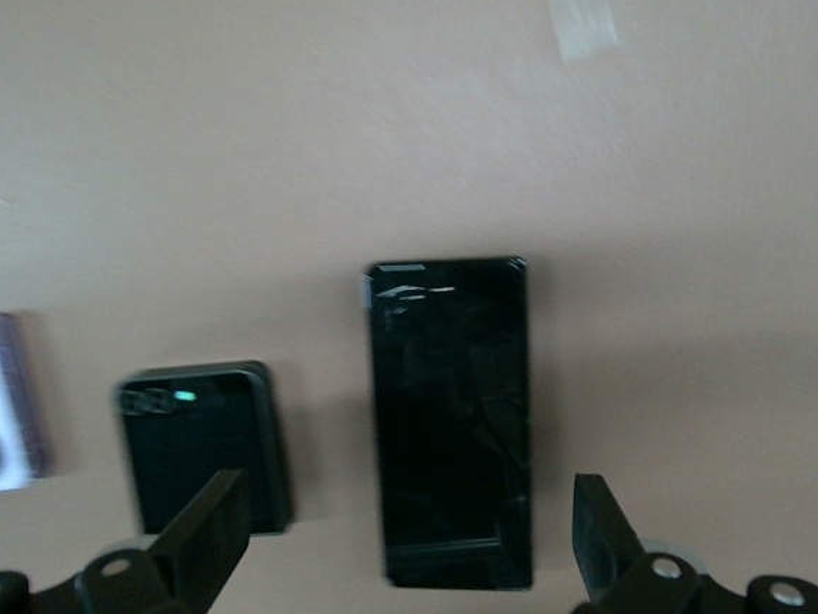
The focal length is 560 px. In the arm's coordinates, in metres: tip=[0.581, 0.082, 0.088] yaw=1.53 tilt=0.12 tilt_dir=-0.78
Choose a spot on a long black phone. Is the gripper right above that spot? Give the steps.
Long black phone: pixel (450, 420)
Going straight down, the gripper lands at: (437, 392)
Gap right in the image: about 0.006 m
Gap up in the image: about -0.013 m
Image right, in the arm's axes = (cos(yaw), sin(yaw)) = (cos(1.53), sin(1.53)) = (0.041, 0.999)
Image up, in the arm's axes = (-sin(yaw), cos(yaw)) = (-0.999, 0.041)
Move = gap right * image right + gap up * image up = 0.006 * (0.041, 0.999) + (-0.013) * (-0.999, 0.041) = (0.013, 0.005) m
Target = tip + move = (0.581, 0.082) + (0.013, 0.005) = (0.594, 0.087) m
Distance to move = sqrt(0.013^2 + 0.005^2) = 0.014 m
Lined up (within 0.02 m)? 0.014 < 0.02, so yes
